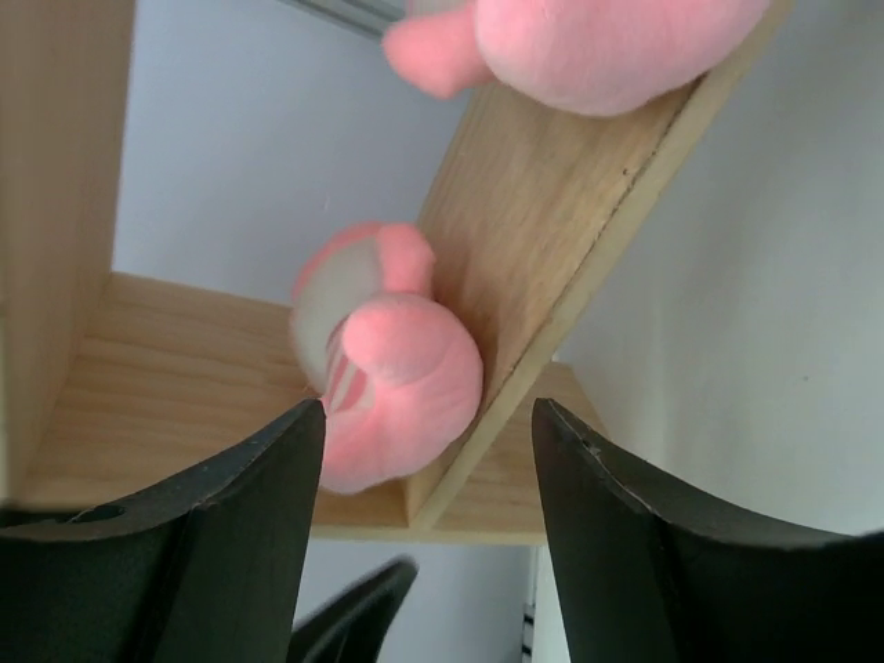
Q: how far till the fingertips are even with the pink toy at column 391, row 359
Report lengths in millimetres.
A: 66 millimeters
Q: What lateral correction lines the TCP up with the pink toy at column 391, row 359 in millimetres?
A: left by 18 millimeters
